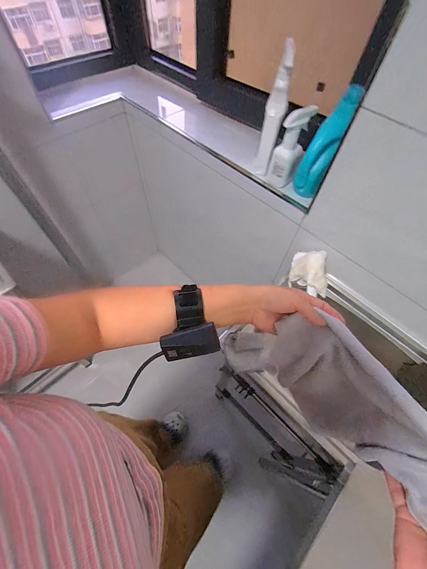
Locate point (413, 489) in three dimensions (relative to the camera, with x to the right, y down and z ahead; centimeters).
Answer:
(20.8, 21.3, 26.1)

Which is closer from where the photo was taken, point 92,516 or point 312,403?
point 92,516

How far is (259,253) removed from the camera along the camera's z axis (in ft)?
3.497

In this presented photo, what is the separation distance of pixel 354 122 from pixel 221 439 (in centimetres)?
121.8

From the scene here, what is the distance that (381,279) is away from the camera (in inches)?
25.68

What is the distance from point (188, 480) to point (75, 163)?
3.815 feet

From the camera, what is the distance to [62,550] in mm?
166

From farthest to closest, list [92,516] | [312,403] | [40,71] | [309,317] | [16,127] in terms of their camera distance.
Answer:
[40,71], [16,127], [312,403], [309,317], [92,516]

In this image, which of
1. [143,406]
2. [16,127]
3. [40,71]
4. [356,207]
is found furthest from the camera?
[143,406]

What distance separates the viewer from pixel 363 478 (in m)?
0.450

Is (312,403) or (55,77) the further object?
(55,77)

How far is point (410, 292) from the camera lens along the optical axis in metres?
0.625

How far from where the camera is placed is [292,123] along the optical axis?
1.816 ft

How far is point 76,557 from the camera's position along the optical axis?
0.171 meters

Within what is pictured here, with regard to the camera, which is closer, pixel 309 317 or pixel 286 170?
pixel 309 317

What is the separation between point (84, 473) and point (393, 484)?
32.9cm

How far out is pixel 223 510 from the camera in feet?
3.233

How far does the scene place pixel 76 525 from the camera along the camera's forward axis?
180 millimetres

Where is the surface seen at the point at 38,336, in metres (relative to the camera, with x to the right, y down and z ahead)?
(-0.163, 0.048, 0.233)

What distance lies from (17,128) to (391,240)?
1107mm

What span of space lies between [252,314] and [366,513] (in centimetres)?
41.1

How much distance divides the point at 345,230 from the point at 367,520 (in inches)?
23.04

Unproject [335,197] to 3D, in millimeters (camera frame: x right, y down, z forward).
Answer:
(292, -208, 599)
